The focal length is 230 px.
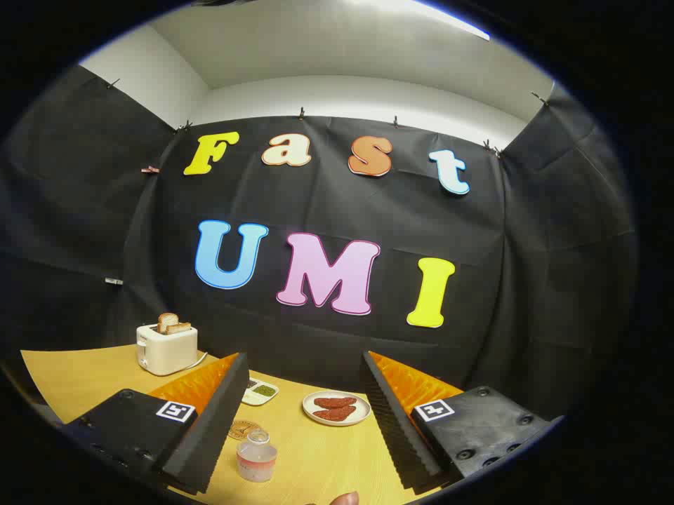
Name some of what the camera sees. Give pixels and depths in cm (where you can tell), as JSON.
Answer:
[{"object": "table", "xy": [78, 372]}, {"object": "coaster", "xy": [243, 429], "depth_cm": 31.8}, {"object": "small bottle", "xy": [256, 456]}]

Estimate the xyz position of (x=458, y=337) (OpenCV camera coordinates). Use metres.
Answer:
(0.477, 0.361, 0.735)

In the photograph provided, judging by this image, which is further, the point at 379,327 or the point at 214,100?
the point at 214,100

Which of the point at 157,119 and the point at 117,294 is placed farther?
the point at 157,119

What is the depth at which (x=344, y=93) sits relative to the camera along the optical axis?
1.104 m

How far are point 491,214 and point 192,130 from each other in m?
1.737

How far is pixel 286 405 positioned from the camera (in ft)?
1.525

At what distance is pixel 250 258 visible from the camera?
820mm

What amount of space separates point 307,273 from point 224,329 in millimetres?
415

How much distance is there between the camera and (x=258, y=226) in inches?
33.30

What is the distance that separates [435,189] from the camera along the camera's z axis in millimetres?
873

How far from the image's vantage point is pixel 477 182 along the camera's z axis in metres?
0.880

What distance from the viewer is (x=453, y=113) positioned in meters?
1.055

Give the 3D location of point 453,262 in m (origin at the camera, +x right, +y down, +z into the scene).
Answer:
(0.450, 0.040, 0.802)

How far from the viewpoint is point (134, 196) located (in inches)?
33.70

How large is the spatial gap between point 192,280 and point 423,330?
936 mm

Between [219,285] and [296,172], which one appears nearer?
[219,285]

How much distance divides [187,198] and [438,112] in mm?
1518
